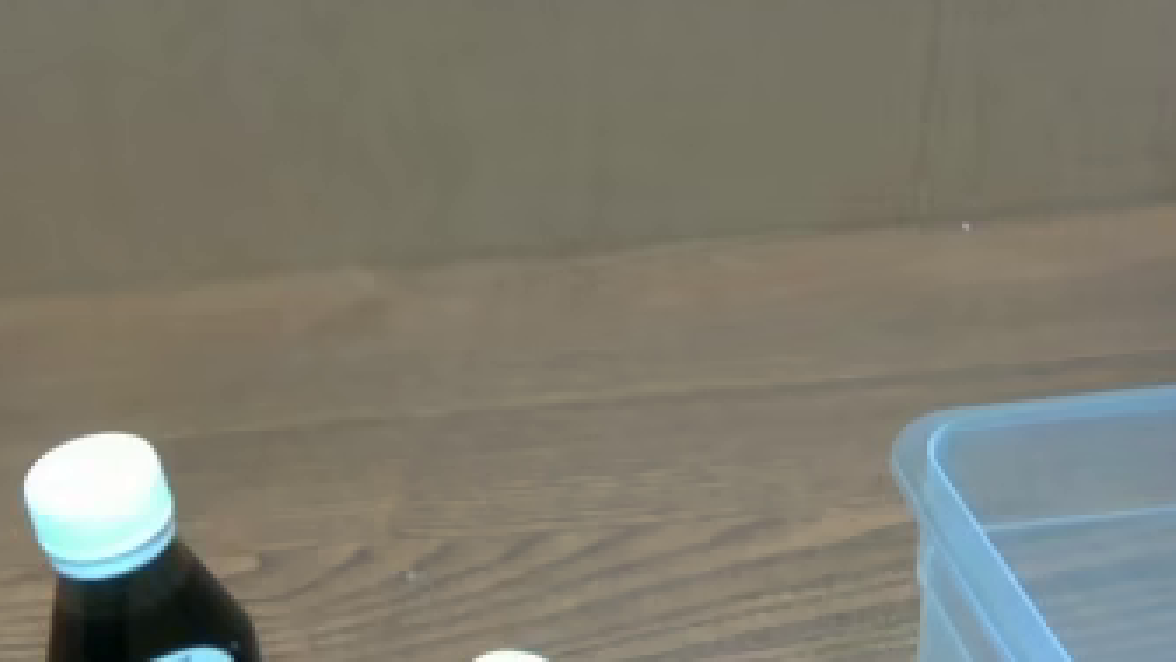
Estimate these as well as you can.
Prompt: Do you know how wide the white cap seen at (103, 502) is?
(1) 0.03 m (2) 0.04 m
Response: 1

